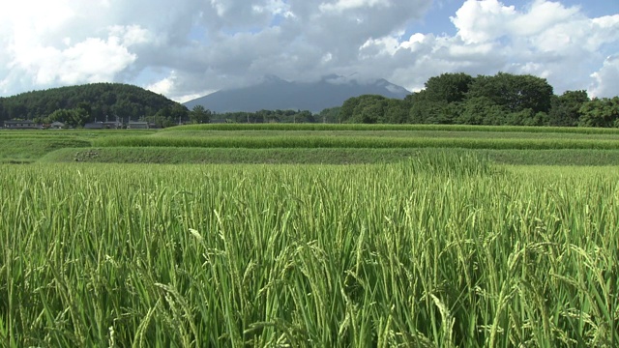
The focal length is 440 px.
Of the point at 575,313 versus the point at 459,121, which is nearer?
the point at 575,313

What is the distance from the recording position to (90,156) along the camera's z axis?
19328 millimetres

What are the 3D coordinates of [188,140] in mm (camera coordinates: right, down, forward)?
(-6384, -1755, 23016)

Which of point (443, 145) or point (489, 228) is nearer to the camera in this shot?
point (489, 228)

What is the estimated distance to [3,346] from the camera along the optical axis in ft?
3.35

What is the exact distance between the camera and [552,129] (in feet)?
106

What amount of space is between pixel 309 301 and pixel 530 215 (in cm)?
149

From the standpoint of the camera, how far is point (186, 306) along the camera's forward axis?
699 millimetres

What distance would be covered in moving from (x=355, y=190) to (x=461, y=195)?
29.7 inches

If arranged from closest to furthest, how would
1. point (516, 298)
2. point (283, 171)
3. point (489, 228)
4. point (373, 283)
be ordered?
1. point (516, 298)
2. point (373, 283)
3. point (489, 228)
4. point (283, 171)

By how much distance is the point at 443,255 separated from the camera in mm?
1731

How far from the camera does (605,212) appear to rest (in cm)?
282

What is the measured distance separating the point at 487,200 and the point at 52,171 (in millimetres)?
6400

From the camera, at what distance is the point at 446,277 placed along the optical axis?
140cm

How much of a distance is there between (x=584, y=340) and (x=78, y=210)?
236cm

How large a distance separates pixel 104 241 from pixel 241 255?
2.07 feet

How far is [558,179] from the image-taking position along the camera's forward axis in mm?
6387

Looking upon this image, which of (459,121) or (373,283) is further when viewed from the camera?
(459,121)

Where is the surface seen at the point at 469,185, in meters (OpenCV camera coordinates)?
(1.40, 0.10, 3.84)

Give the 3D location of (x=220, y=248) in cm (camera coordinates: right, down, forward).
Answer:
(-33, 27, 160)

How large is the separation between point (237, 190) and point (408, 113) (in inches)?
2859

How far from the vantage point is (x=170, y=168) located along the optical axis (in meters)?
9.17

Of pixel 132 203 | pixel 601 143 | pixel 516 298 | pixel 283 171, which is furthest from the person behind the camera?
pixel 601 143
